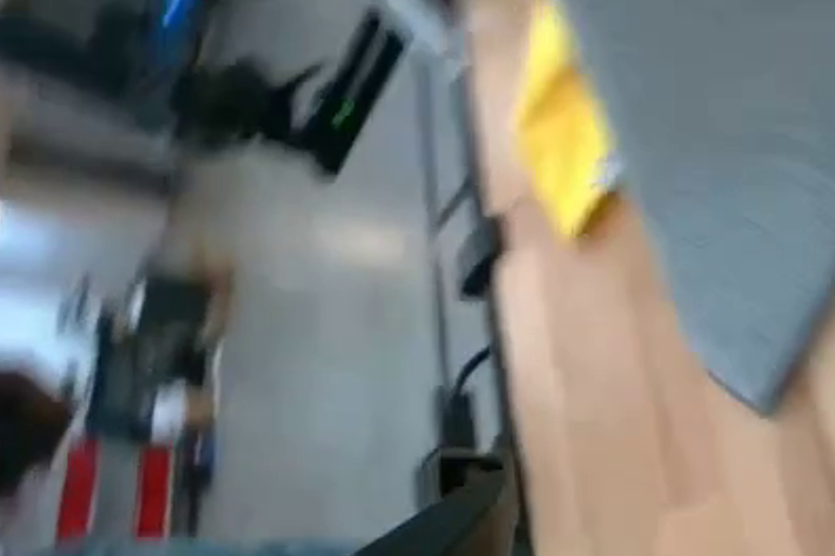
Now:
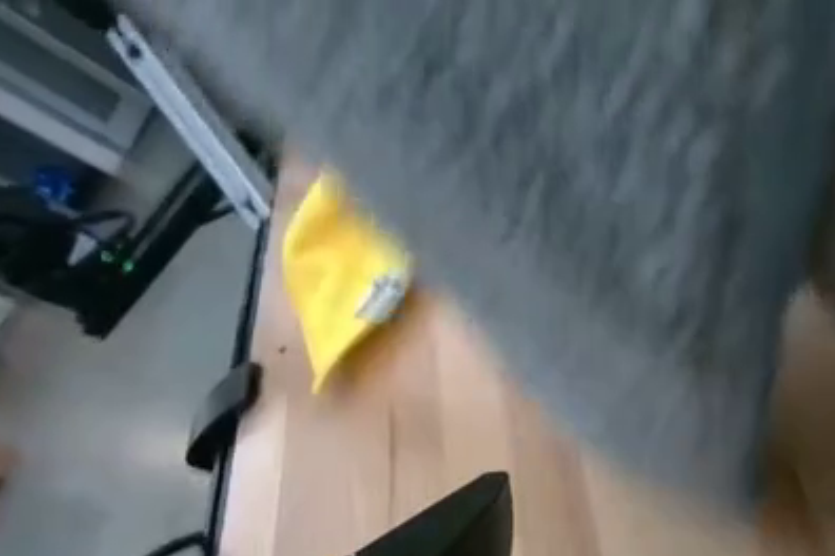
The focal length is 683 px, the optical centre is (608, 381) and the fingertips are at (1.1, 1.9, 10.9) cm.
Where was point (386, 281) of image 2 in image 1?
[610, 156]
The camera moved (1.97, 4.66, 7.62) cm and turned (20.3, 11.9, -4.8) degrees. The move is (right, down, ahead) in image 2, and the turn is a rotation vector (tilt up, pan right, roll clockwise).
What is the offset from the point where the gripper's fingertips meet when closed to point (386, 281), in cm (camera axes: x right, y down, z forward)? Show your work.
Same point in image 1: (610, 156)
Lens distortion: small
Corrected for the turn = (610, 156) rotated by (-20.3, -11.9, 4.8) degrees = (477, 399)
Shift in y = 399 - 281 = 118 px
Pixels from centre = 399 - 381 = 18 px
Depth = (focal length * move down - pixels from centre * move ahead) / shift = (683 * 4.66 - 18 * 7.62) / 118 = (3182.78 - 137.16) / 118 = 3045.62 / 118 = 25.8 cm
Right of the camera = (x - centre x) * depth / focal length = (386 - 608) * 25.8 / 683 = -8.4 cm
Down from the camera = (y - centre y) * depth / focal length = (281 - 381) * 25.8 / 683 = -3.8 cm
From the fingertips = (right, down, depth) - fingertips = (-8.4, -3.8, 25.8) - (1.1, 1.9, 10.9) = (-9.5, -5.7, 14.9) cm
Between the fingers? no
